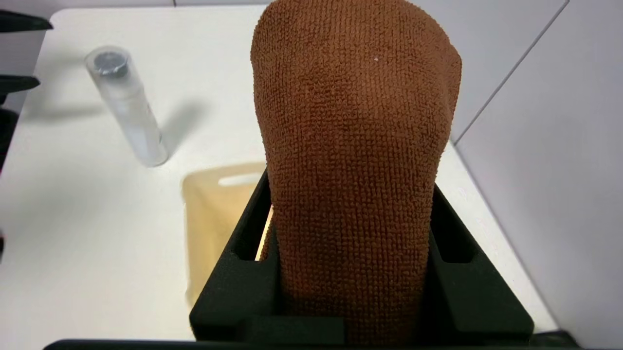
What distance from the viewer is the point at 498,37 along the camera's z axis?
1.287 ft

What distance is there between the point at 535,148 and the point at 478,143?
9.0 centimetres

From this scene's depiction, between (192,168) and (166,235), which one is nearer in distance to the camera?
(166,235)

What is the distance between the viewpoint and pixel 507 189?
1.371ft

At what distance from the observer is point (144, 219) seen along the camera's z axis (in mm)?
365

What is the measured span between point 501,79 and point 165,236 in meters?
0.45

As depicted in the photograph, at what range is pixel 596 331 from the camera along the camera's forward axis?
0.33 meters

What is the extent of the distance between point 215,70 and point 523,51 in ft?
1.40

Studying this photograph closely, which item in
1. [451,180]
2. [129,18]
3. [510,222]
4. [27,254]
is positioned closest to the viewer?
[27,254]

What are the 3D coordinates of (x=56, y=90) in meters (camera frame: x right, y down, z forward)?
(-0.368, -0.124, 0.447)

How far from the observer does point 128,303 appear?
1.046 feet

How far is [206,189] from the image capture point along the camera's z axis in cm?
38.0

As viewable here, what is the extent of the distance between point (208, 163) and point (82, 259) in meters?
0.17

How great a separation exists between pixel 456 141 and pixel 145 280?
466 mm

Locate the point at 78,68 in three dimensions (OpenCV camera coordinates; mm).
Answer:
(-358, -165, 475)

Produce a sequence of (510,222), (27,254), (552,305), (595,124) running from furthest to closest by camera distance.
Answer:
(510,222) → (552,305) → (27,254) → (595,124)

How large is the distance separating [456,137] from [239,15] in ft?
1.48

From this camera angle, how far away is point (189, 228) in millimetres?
361

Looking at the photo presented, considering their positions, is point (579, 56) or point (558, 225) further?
point (558, 225)

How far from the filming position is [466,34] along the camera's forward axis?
1.453 ft

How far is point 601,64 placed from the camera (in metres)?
0.29

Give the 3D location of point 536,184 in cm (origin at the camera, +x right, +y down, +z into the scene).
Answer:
(26.6, 0.9, 37.5)

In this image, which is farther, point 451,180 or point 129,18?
point 129,18
